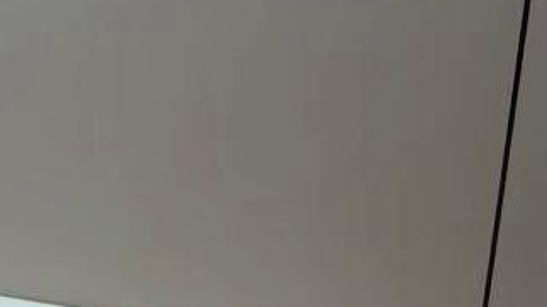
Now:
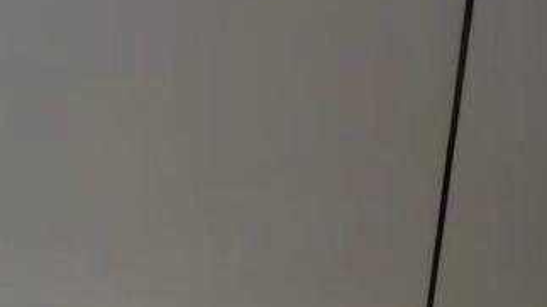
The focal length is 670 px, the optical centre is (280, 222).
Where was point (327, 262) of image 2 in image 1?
[412, 234]
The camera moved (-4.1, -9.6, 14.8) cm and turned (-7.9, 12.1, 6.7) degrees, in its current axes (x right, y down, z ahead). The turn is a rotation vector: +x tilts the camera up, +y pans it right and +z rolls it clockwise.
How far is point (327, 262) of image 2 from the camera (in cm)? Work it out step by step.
Same point in image 1: (412, 234)
Lens distortion: small
Corrected for the turn = (412, 234) rotated by (7.9, -12.1, -6.7) degrees = (265, 135)
Disparity in y = 135 - 262 = -127 px
Pixels from centre = 135 - 222 = -87 px
Depth = (focal length * move down - pixels from centre * move ahead) / disparity = (670 * (-9.6) - (-87) * 14.8) / (-127) = (-6432 - (-1287.6)) / (-127) = -5144.4 / (-127) = 40.5 cm
